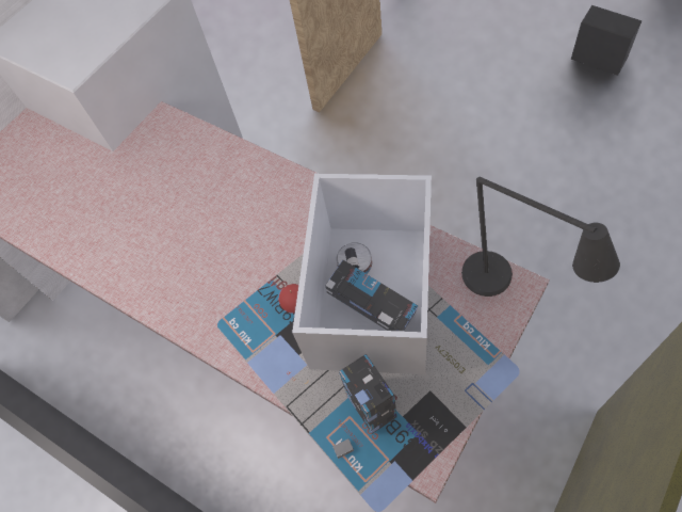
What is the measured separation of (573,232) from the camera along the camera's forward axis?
88.70 inches

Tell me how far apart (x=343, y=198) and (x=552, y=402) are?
1036 mm

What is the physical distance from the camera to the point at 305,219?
160.4 centimetres

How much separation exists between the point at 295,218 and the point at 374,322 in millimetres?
359

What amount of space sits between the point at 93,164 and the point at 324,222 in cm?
73.0

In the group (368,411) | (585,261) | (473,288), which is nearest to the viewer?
(585,261)

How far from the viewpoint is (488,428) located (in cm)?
194.9

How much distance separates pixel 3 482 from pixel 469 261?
1650 mm

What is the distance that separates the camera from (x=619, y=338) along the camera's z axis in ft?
6.70

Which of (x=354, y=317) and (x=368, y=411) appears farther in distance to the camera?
(x=354, y=317)

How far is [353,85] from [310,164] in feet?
1.48

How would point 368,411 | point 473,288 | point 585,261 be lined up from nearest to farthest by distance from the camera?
point 585,261 → point 368,411 → point 473,288

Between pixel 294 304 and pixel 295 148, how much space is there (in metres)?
1.28

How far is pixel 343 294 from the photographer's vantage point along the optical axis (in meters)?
1.38

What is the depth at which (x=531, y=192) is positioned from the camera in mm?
2355

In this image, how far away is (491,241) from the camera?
227.1cm

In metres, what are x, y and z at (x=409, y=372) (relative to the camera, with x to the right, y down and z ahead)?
(0.152, 0.257, 1.368)

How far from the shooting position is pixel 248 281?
5.034 feet

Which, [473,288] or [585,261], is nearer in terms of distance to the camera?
[585,261]

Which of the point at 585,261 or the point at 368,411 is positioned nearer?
the point at 585,261

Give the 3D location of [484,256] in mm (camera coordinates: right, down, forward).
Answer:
(326, 1, 1404)

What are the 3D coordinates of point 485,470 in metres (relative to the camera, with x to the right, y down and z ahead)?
(0.442, 0.658, 1.889)

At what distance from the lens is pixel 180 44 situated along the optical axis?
1.82 m
